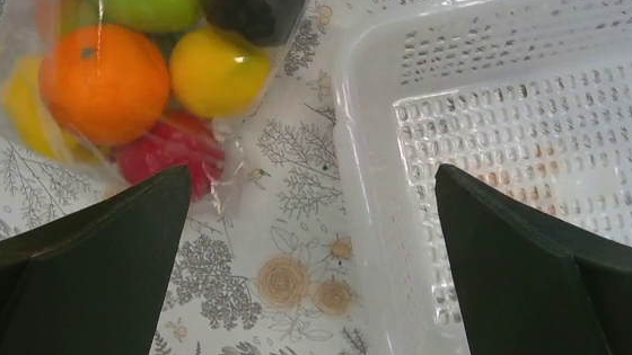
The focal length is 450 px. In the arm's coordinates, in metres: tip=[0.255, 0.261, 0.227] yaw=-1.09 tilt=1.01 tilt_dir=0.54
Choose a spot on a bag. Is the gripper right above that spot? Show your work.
Bag: at (120, 82)
Spot straight below the gripper: (340, 178)
Error right in the image ≈ -0.128 m
Error up in the image ≈ 0.058 m
Image right, in the arm's axes = (cos(yaw), sin(yaw)) = (cos(-1.09), sin(-1.09)) = (0.462, -0.887)
Image up, in the arm's axes = (-sin(yaw), cos(yaw)) = (0.887, 0.462)
Move = error right × image right + error up × image up = -0.128 × (0.462, -0.887) + 0.058 × (0.887, 0.462) = (-0.008, 0.140) m
Goal = tip + move = (0.255, 0.261) + (-0.008, 0.140) = (0.247, 0.401) m
Length of the move = √((-0.008)² + 0.140²) = 0.140 m
Lined up (within 0.02 m)? 0.140 ≥ 0.02, so no
